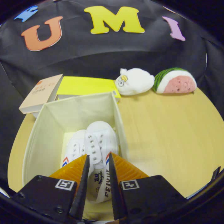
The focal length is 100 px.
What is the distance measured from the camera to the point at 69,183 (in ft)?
0.189

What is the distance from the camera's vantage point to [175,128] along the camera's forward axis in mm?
221

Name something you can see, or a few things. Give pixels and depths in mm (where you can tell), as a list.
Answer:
- open cream fabric storage box (45, 130)
- white plush toy (134, 81): 278 mm
- pale wooden counter (172, 134): 209 mm
- watermelon-slice plush (175, 81)
- white canvas lace-up shoe (101, 140)
- yellow flat box (85, 85)

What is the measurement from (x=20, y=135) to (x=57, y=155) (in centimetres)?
20.7

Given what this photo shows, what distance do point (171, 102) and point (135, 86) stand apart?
13.9cm

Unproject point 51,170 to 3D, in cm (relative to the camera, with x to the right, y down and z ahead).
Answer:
(-11.5, 13.4, 13.8)

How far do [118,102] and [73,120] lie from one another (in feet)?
0.496

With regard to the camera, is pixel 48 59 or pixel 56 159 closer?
pixel 56 159

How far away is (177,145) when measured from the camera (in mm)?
186

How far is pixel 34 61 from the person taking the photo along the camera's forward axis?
1.208 feet

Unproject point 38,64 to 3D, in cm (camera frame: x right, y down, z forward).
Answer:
(-40.5, -31.6, 38.6)

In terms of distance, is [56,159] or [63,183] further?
[56,159]

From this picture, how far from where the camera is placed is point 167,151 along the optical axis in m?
0.180

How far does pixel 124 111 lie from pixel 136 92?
2.97 inches

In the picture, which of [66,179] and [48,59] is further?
[48,59]

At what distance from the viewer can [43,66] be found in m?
0.399

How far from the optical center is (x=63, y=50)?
0.365 meters

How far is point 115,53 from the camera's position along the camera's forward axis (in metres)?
0.421
